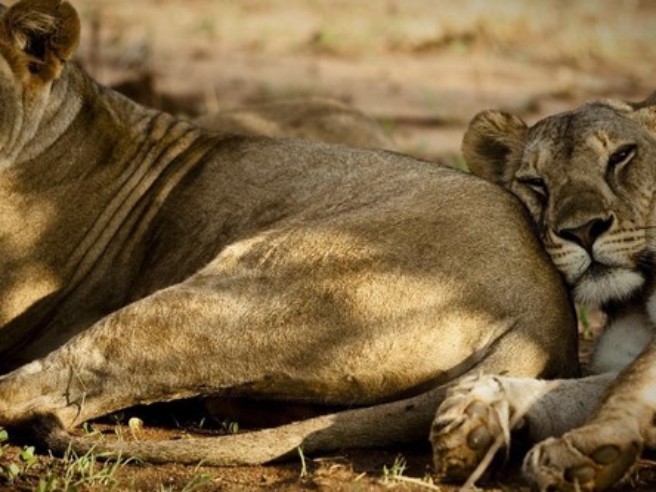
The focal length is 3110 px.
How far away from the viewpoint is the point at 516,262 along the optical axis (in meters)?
8.79

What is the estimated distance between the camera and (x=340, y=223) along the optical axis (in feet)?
30.5

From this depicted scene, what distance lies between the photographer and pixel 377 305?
8658 mm

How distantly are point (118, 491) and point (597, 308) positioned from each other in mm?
2207

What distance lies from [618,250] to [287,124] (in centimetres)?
476

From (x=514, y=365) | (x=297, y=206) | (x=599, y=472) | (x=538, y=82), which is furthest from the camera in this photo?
(x=538, y=82)

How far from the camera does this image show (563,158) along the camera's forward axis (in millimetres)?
9412

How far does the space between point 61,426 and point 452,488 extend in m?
1.58

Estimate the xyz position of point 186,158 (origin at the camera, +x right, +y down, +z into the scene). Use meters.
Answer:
(-0.49, -0.30, 10.82)

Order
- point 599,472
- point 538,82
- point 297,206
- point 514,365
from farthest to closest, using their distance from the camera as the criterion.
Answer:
point 538,82 → point 297,206 → point 514,365 → point 599,472

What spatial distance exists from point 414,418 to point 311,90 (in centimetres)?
1093

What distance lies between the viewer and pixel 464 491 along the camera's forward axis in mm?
7198

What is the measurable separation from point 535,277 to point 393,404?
761 mm

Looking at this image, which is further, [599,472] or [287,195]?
[287,195]

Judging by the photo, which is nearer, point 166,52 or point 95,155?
point 95,155

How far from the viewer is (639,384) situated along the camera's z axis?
24.9ft

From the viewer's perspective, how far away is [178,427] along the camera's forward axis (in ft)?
30.1

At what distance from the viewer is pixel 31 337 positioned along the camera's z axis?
10.2m

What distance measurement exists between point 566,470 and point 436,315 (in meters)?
1.61

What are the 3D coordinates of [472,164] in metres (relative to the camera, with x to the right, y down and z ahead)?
(0.48, -0.27, 10.47)

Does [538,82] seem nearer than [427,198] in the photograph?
No

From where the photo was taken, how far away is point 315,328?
8.69 metres

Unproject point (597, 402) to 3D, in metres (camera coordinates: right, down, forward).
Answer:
(0.69, 0.40, 7.99)
